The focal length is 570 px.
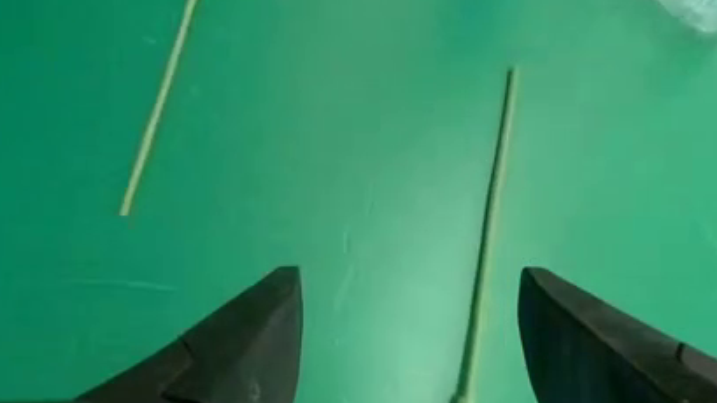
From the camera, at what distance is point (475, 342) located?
0.27 m

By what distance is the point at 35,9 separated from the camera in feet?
0.91

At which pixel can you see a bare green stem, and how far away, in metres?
[486, 274], 0.279 metres

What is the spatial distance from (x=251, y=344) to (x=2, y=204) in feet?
0.75

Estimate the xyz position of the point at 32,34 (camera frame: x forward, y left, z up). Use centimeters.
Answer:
(27.5, 15.9, 8.2)

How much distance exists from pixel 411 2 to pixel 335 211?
0.13 meters

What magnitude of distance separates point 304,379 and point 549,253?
13.7 centimetres

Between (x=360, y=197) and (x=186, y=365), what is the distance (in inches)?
8.48

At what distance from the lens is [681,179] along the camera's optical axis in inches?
12.42

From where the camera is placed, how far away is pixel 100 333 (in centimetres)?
24.3

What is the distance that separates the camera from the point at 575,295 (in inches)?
3.62

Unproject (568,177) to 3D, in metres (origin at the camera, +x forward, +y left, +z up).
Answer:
(0.304, -0.113, 0.013)

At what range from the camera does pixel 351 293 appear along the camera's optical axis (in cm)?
26.6

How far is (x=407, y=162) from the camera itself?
29.0cm

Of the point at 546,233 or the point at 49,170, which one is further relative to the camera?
the point at 546,233

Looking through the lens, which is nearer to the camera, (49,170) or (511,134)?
(49,170)

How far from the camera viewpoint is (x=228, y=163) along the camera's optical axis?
274 millimetres
